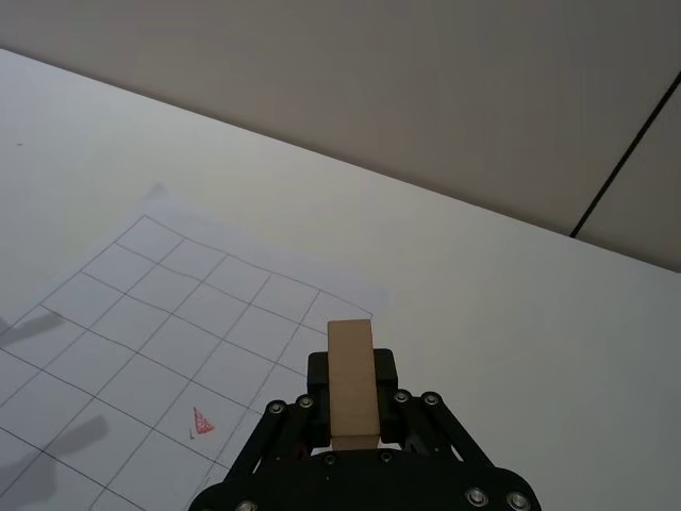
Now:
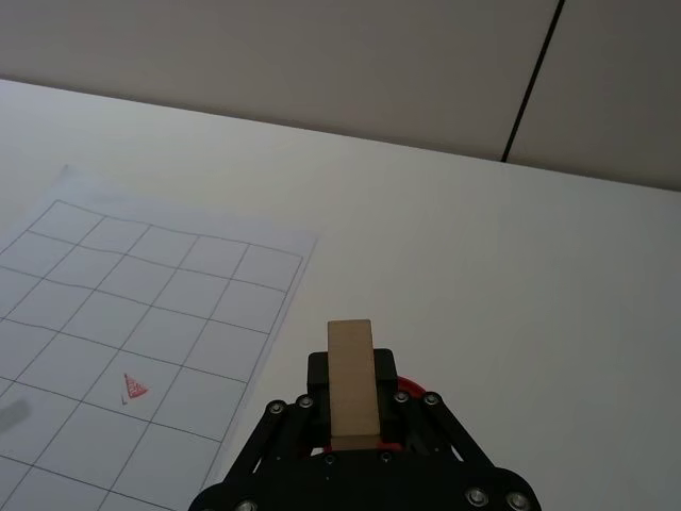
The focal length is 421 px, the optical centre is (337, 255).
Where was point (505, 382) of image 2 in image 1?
[560, 480]
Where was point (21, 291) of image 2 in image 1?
[105, 304]
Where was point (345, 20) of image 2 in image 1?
[442, 82]
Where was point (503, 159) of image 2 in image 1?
[573, 234]
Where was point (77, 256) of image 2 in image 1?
[157, 276]
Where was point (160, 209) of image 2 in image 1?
[237, 238]
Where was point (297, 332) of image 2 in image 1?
hidden
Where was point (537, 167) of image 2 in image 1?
[608, 249]
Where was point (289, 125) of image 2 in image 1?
[365, 167]
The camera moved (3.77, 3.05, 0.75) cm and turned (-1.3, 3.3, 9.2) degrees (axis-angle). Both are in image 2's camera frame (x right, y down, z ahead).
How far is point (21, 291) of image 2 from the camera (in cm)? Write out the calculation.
Match in image 1: (105, 304)
Lens distortion: small
Corrected for the turn = (105, 304) rotated by (1.3, -3.3, -9.2) degrees = (84, 335)
Shift in x = 84 - 21 = 63 px
Pixels from centre = 84 - 337 = -253 px
Depth = (focal length * move right - pixels from centre * move ahead) / shift = (421 * 3.77 - (-253) * 0.75) / 63 = (1587.17 - (-189.75)) / 63 = 1776.92 / 63 = 28.2 cm
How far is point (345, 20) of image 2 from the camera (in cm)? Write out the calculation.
Match in image 1: (442, 82)
Lens distortion: small
Corrected for the turn = (442, 82) rotated by (1.3, -3.3, -9.2) degrees = (388, 60)
Shift in x = 388 - 345 = 43 px
Pixels from centre = 388 - 337 = 51 px
Depth = (focal length * move right - pixels from centre * move ahead) / shift = (421 * 3.77 - 51 * 0.75) / 43 = (1587.17 - 38.25) / 43 = 1548.92 / 43 = 36.0 cm
